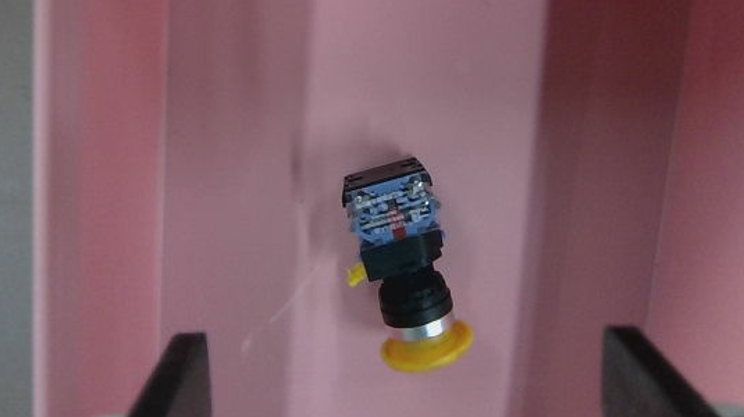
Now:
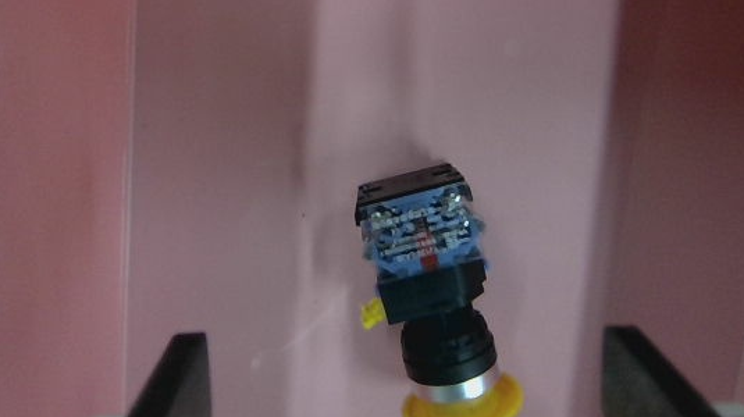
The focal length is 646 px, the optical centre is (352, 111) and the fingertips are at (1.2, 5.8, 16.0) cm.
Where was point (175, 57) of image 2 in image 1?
[199, 79]
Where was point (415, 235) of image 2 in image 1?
[388, 213]
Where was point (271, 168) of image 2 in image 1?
[275, 165]
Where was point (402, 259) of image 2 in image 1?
[378, 231]
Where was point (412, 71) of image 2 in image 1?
[384, 86]
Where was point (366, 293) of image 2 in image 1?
[351, 259]
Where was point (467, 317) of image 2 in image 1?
[429, 275]
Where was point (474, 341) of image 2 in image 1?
[435, 293]
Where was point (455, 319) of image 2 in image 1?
[420, 276]
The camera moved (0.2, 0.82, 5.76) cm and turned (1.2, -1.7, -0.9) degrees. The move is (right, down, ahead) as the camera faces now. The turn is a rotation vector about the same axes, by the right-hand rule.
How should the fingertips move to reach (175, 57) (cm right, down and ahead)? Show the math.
Match in image 1: (199, 79)
Lens distortion: small
Without the rotation = (199, 79) rotated by (-1.2, 1.7, 0.9) degrees = (220, 90)
Shift in x = 220 - 175 = 45 px
Pixels from centre = 220 - 352 = -132 px
Depth = (focal length * move right - pixels from centre * move ahead) / shift = (646 * 0.2 - (-132) * 5.76) / 45 = (129.2 - (-760.32)) / 45 = 889.52 / 45 = 19.8 cm
Right of the camera = (x - centre x) * depth / focal length = (175 - 352) * 19.8 / 646 = -5.4 cm
Down from the camera = (y - centre y) * depth / focal length = (57 - 111) * 19.8 / 646 = -1.7 cm
Offset = (right, down, depth) - fingertips = (-5.4, -1.7, 19.8) - (1.2, 5.8, 16.0) = (-6.6, -7.5, 3.8) cm
Would closing now pinch that exact spot? no
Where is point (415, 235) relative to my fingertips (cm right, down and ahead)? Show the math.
Match in image 1: (388, 213)
Lens distortion: small
Without the rotation = (388, 213) rotated by (-1.2, 1.7, 0.9) degrees = (406, 228)
Shift in x = 406 - 415 = -9 px, too small to triangulate
Estimated depth: about 18.7 cm
Right of the camera = (x - centre x) * depth / focal length = (415 - 352) * 18.7 / 646 = 1.8 cm
Down from the camera = (y - centre y) * depth / focal length = (235 - 111) * 18.7 / 646 = 3.6 cm
Offset = (right, down, depth) - fingertips = (1.8, 3.6, 18.7) - (1.2, 5.8, 16.0) = (0.6, -2.2, 2.7) cm
Would closing now pinch that exact spot? no
